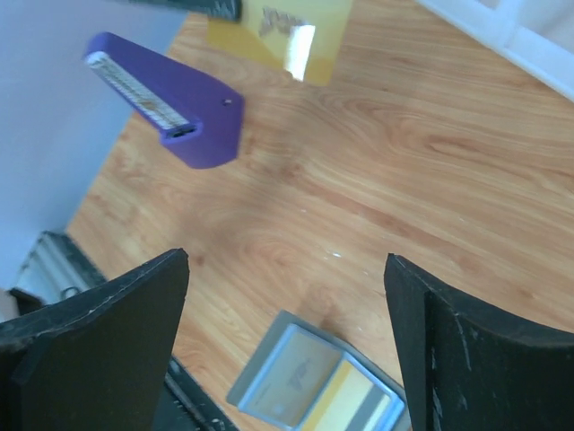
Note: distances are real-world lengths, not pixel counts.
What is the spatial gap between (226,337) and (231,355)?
0.072ft

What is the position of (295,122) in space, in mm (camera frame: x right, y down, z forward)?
(11, -120, 496)

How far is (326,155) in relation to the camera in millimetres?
454

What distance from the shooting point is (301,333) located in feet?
1.149

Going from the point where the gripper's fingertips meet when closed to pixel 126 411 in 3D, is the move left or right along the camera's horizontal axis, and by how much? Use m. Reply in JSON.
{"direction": "left", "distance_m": 0.040}

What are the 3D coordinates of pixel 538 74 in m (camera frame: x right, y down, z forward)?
(0.216, -0.120, 0.319)

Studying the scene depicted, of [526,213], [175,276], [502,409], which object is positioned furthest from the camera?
[526,213]

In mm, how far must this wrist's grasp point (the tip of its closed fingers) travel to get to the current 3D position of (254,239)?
327

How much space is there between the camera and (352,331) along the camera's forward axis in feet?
1.224

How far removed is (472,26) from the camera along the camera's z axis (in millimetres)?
361

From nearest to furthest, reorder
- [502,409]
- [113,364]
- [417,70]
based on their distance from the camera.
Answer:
1. [502,409]
2. [113,364]
3. [417,70]

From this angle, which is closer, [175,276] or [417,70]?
[175,276]

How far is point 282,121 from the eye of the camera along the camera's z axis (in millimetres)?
508

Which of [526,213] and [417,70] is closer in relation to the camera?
[526,213]

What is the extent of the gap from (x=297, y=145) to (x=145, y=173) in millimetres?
290

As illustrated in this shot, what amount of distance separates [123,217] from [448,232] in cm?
50.5

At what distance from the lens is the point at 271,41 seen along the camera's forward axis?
0.233 m

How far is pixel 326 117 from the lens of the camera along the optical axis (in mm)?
470

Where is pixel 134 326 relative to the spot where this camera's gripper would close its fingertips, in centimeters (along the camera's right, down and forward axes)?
(-3.9, 1.2, -4.7)

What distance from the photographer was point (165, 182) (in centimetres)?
60.4

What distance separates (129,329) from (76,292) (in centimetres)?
62.4

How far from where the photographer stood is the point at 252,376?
1.159 ft

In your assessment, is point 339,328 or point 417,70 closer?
point 339,328

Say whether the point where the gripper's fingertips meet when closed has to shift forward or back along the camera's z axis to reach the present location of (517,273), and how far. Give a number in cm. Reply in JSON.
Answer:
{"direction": "forward", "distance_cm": 16.2}

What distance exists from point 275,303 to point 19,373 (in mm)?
375

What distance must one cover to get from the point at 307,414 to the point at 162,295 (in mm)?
294

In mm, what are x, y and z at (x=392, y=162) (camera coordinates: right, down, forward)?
(112, -56, 404)
